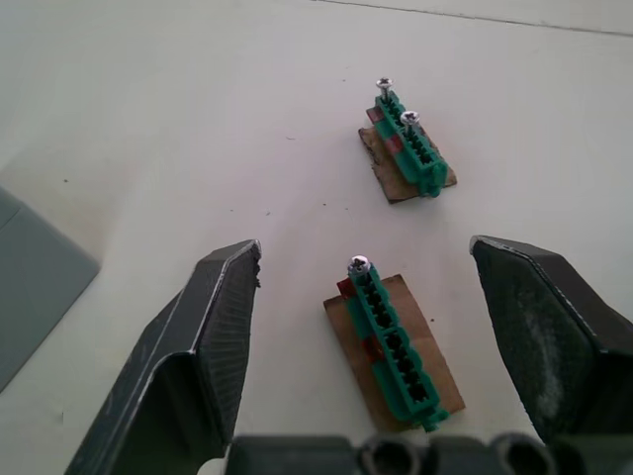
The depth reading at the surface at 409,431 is 10 cm.
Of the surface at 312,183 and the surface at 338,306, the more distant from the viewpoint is the surface at 312,183.
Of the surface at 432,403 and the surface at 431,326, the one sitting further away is the surface at 431,326.
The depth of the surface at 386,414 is 10 cm.
